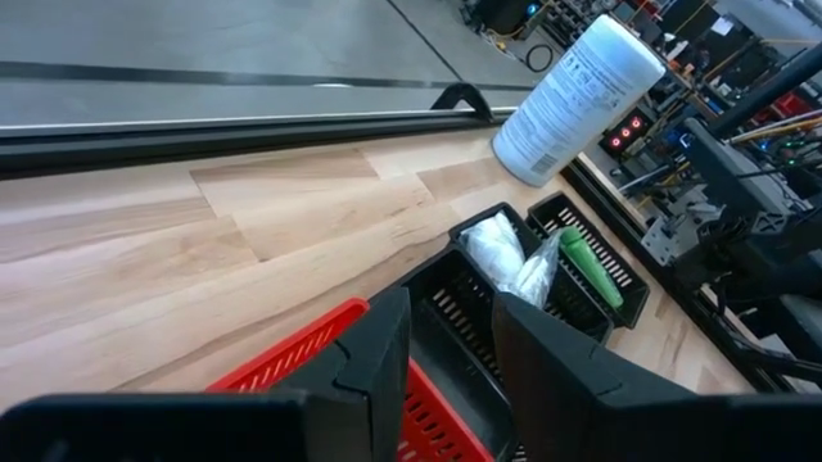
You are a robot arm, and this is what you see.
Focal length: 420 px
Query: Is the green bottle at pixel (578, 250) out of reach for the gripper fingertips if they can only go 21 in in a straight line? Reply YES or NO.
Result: NO
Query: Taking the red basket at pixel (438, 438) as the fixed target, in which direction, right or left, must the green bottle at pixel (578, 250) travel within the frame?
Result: left
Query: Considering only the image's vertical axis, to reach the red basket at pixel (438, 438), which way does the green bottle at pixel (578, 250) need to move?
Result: down
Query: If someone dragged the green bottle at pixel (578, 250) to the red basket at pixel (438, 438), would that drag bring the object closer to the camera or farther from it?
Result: closer
